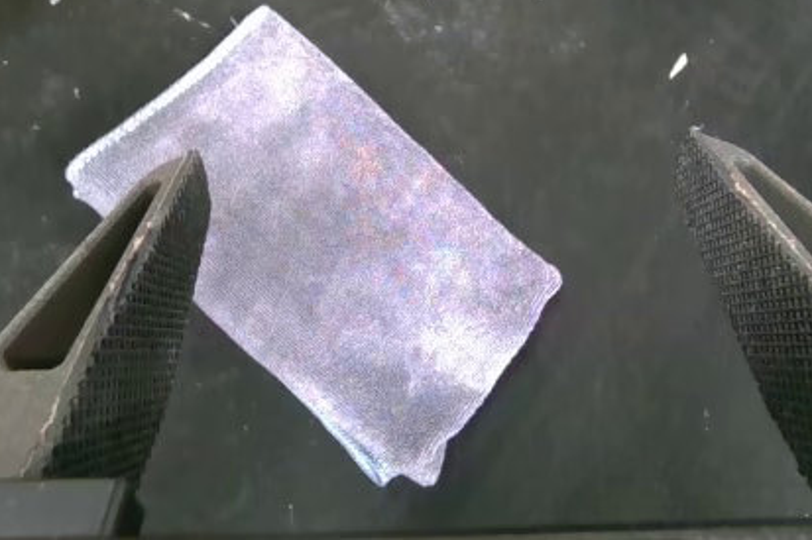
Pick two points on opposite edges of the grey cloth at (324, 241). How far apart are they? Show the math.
True span ≈ 18.0 cm
Opposite edges: (166, 90), (486, 395)
Span in the image = √((486 − 166)² + (395 − 90)²) = 442 px
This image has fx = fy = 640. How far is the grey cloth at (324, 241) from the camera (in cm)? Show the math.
Depth = focal length × true span ÷ span in the image = 640 × 18.0 ÷ 442 = 26.1 cm
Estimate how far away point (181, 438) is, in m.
0.228
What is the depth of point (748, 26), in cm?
37.8
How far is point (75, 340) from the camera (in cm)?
7.7
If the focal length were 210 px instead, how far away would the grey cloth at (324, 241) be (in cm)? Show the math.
Depth = focal length × true span ÷ span in the image = 210 × 18.0 ÷ 442 = 8.6 cm
